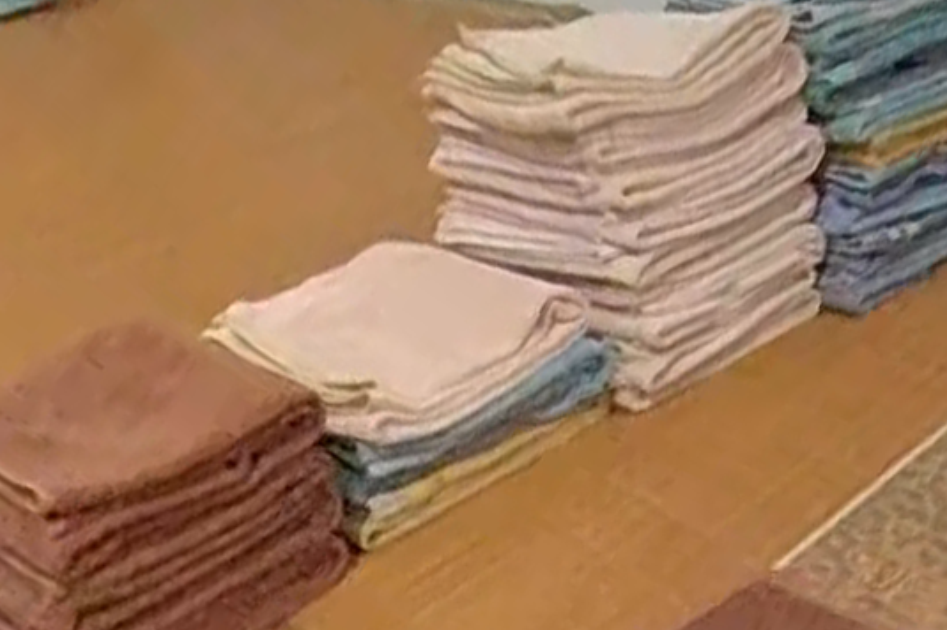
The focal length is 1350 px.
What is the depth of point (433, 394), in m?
0.73
